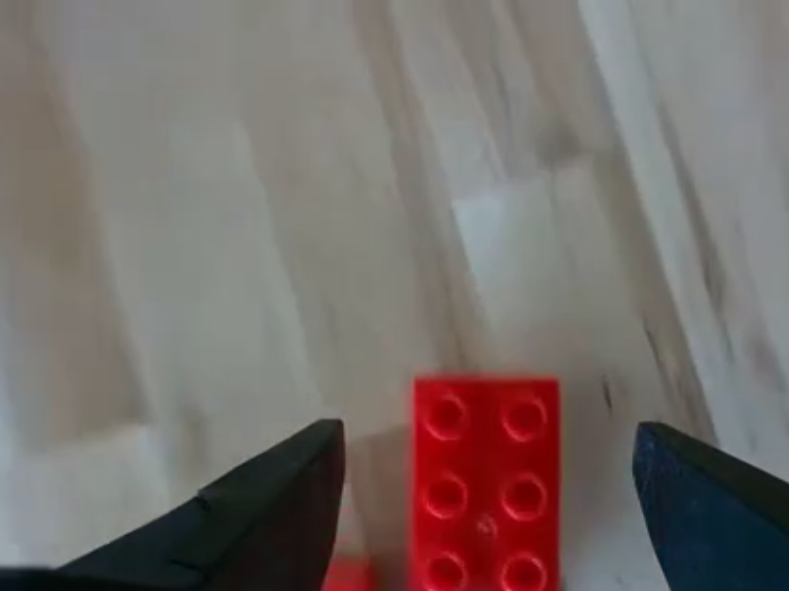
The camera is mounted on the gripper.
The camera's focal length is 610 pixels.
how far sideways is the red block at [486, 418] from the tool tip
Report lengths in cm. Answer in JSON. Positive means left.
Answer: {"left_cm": 0.2}
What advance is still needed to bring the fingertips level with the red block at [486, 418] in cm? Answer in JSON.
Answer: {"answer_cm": 1.5}
